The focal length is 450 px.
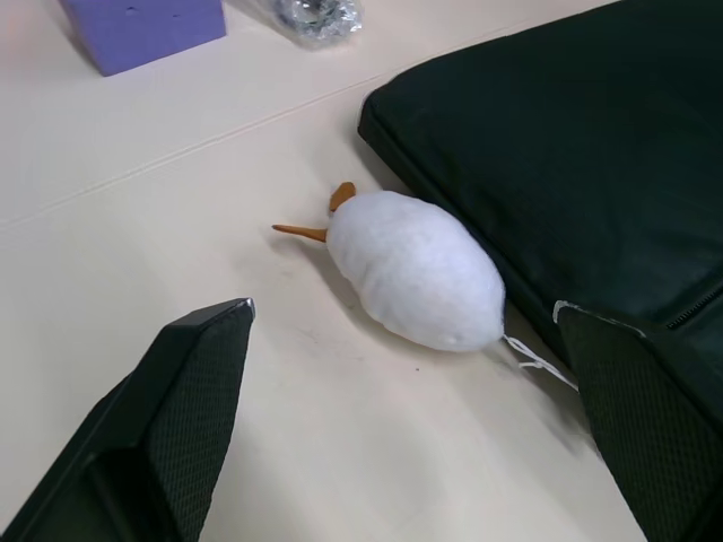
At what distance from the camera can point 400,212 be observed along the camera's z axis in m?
0.203

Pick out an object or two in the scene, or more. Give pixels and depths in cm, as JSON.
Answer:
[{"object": "fuzzy white toy", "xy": [416, 269], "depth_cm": 19.2}]

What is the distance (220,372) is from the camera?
0.269 feet

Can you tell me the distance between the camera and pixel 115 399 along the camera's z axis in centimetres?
6.4

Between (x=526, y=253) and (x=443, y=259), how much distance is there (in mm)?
42

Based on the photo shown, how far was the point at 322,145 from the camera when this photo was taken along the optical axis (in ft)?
0.965

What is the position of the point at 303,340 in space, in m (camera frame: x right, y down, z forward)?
(-0.028, 0.034, 0.214)

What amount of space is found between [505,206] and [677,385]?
0.532 ft

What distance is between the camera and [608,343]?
8.2 cm

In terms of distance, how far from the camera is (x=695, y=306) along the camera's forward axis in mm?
182

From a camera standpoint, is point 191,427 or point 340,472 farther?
point 340,472

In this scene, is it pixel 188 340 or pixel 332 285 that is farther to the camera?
pixel 332 285

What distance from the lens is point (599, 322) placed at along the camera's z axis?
3.37 inches

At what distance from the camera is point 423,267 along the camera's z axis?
192mm

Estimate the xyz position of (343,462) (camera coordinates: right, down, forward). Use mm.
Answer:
(-7, 80, 183)

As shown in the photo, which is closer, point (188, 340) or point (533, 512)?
point (188, 340)

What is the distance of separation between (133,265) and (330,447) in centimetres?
14.2

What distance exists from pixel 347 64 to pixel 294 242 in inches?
7.09
